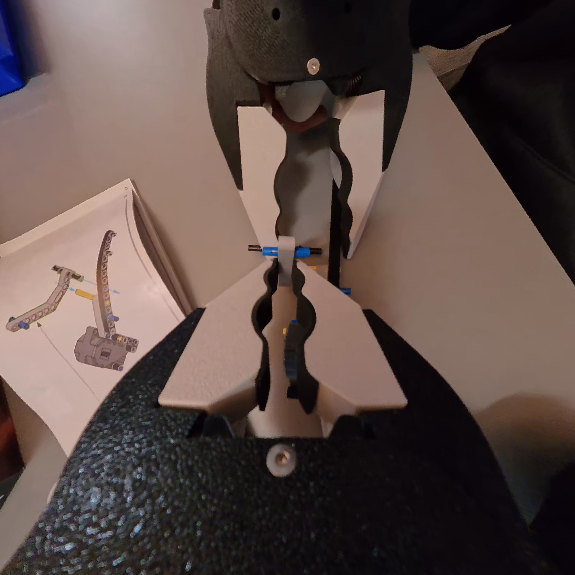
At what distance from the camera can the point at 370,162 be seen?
5.72 inches

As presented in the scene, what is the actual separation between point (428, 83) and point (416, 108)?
25mm

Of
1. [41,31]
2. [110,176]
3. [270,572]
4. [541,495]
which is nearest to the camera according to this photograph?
[270,572]

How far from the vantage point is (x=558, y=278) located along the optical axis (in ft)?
0.62

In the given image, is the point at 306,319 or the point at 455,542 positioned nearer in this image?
the point at 455,542

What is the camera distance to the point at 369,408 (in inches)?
2.50

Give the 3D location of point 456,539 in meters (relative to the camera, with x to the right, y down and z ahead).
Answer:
(0.027, 0.041, 0.041)

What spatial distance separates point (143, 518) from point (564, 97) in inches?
11.51

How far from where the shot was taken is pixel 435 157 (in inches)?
8.15

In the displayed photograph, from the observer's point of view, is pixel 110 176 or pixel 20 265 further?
pixel 110 176

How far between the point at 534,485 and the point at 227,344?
0.783 feet

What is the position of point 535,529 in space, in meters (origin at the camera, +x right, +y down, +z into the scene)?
(0.162, 0.159, 0.166)

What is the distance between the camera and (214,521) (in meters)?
0.04

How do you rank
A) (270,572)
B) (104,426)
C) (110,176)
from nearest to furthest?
(270,572)
(104,426)
(110,176)

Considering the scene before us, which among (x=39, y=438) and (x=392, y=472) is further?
(x=39, y=438)

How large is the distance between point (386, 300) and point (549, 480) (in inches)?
6.29

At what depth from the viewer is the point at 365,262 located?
19.8 centimetres

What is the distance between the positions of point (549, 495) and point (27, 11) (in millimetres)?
605

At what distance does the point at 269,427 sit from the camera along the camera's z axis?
18.4 centimetres

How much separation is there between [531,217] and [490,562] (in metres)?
0.25

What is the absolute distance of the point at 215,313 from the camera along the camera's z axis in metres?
0.09

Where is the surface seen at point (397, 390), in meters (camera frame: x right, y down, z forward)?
(0.030, 0.028, 0.068)

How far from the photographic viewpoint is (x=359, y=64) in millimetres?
116
